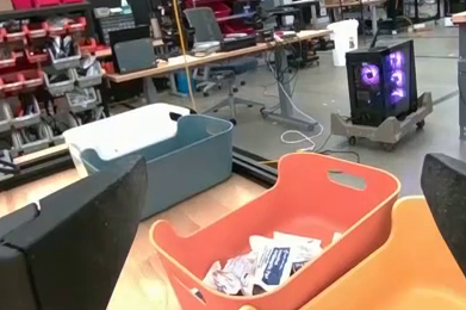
Is it a move to the right to line the TCP up with the orange bin at (314, 208)? Answer: Yes.
For this image, determine the depth of the orange bin at (314, 208). Answer: The depth of the orange bin at (314, 208) is 43.9 cm.
What vertical jog, in the gripper's own frame, puts the fingertips in line with the orange bin at (314, 208)? Answer: To line the gripper up with the orange bin at (314, 208) in its own frame, it must move 21.1 cm down.
